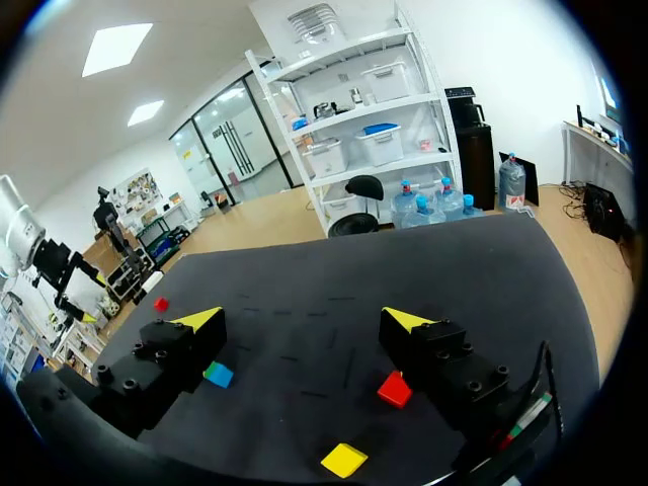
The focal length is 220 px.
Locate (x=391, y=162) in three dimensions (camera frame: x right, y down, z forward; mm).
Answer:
(545, -491, 1302)

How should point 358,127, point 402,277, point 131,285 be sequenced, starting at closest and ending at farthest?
1. point 402,277
2. point 358,127
3. point 131,285

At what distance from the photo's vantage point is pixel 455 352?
5.7cm

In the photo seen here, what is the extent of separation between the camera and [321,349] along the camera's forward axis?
10.48 inches

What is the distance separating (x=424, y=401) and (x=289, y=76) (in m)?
1.85

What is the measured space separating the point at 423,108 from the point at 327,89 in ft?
2.67

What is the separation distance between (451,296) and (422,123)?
164.2 centimetres

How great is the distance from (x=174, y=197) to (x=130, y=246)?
165.2 cm

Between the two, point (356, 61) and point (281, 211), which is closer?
point (356, 61)

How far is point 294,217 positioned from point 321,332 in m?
2.39

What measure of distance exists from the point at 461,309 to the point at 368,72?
128.7 cm

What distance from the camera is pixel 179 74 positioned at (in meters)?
2.00

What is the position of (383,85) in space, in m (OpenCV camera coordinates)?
(0.441, -0.904, 0.998)

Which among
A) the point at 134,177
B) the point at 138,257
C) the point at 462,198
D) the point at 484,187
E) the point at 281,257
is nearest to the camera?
the point at 281,257

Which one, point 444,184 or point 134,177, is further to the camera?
point 134,177

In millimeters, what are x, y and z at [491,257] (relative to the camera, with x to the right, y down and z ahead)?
(301, 36, 258)

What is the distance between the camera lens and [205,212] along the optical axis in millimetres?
4373

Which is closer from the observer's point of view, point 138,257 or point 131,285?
point 131,285

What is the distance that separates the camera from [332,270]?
1.321ft

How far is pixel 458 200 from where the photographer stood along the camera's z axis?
0.99 metres

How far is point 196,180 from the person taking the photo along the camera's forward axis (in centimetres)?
422.5

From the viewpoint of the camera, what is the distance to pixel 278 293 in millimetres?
405

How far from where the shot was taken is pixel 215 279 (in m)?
0.54
